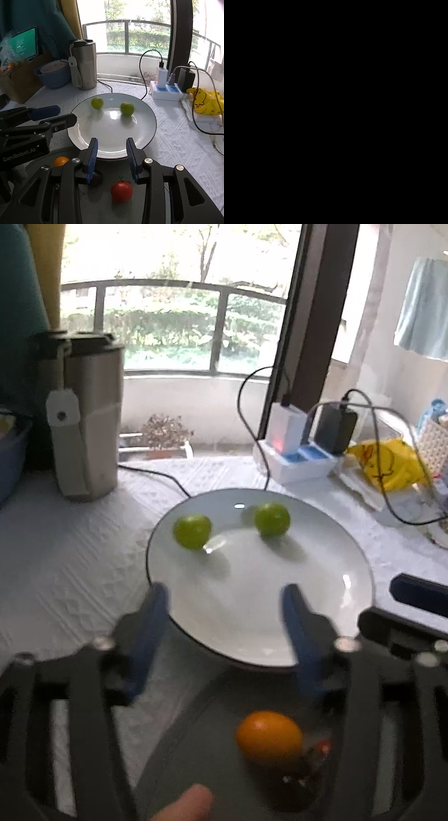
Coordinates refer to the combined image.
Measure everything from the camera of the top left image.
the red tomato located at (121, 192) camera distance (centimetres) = 11
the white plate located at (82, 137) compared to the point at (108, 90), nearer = white plate located at (82, 137)
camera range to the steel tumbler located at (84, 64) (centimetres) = 28
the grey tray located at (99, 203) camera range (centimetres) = 11
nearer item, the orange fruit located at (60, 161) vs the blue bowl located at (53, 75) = orange fruit
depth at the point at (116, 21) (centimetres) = 124
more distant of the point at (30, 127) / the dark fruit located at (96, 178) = dark fruit located at (96, 178)
